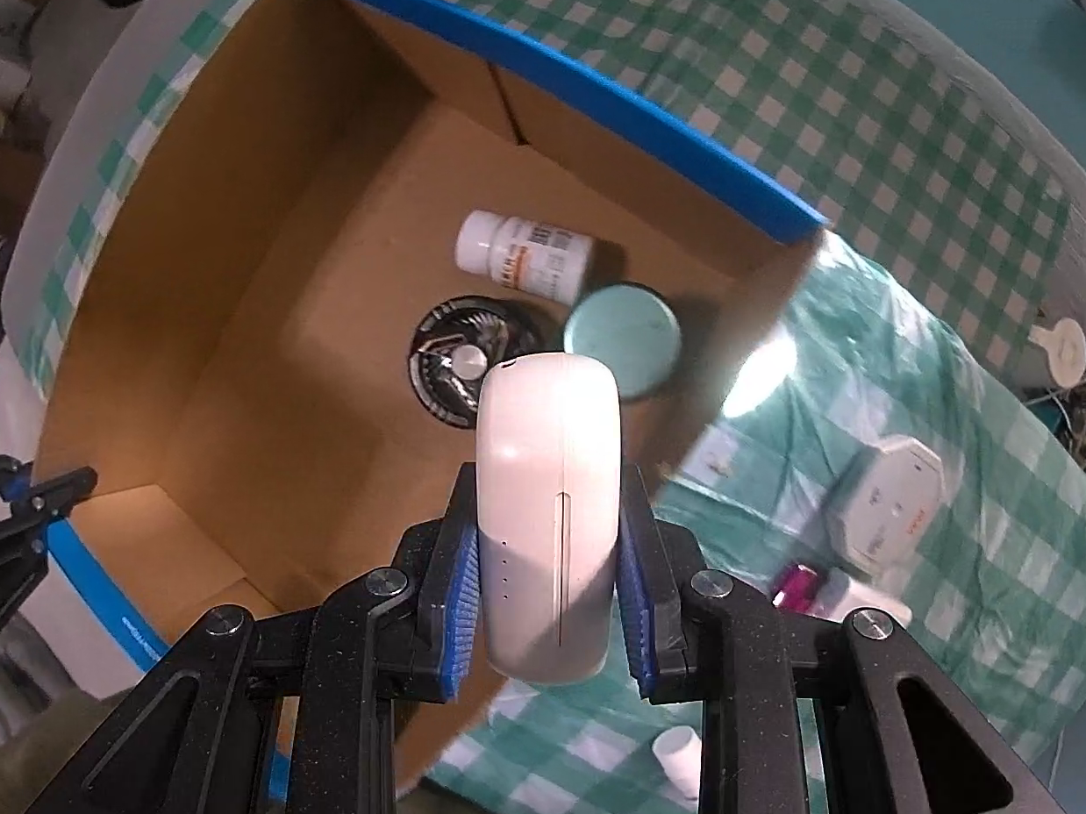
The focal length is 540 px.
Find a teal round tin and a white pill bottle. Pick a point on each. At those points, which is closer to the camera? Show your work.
Teal round tin: at (623, 344), depth ~ 18.8 cm
White pill bottle: at (523, 256), depth ~ 22.6 cm
Depths: 18.8 < 22.6
Closer: teal round tin
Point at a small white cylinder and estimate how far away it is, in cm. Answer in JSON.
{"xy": [677, 760], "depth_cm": 21.8}
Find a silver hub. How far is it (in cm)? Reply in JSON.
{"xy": [459, 360], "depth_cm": 23.1}
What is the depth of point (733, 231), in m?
0.18
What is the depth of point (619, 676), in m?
0.25
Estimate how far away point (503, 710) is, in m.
0.25
